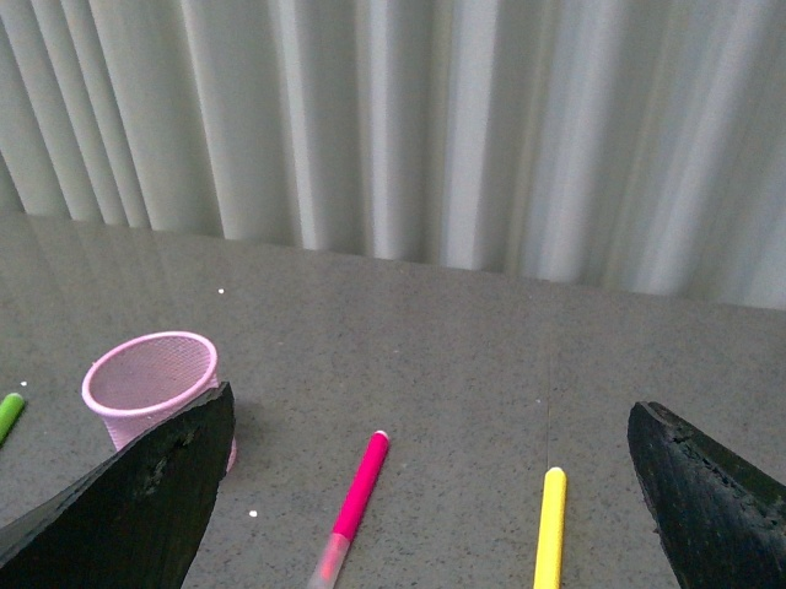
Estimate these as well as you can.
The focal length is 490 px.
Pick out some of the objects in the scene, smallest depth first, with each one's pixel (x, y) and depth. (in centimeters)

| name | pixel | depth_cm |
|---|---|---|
| yellow marker | [548, 561] | 31.1 |
| pink marker | [345, 527] | 33.4 |
| pink cup | [144, 381] | 38.3 |
| green marker | [12, 405] | 43.9 |
| gray curtain | [629, 145] | 56.8 |

